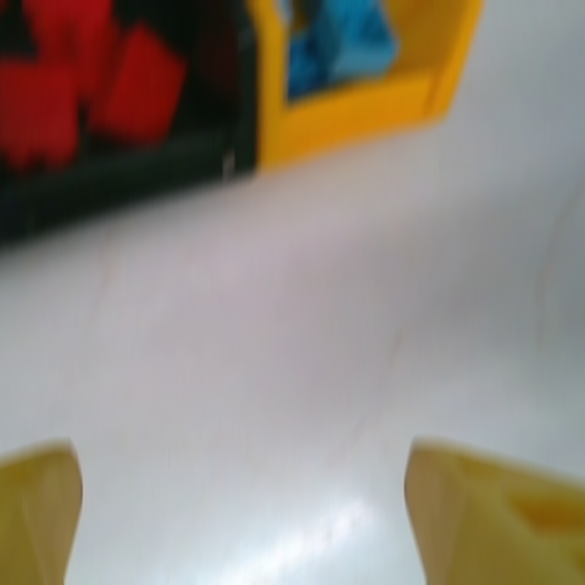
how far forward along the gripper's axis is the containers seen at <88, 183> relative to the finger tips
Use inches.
5.0 in

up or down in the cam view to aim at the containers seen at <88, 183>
up

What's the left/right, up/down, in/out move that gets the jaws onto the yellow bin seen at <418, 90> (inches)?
right by 3.7 in, then up by 2.3 in, then forward by 7.9 in

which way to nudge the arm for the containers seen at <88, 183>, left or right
left

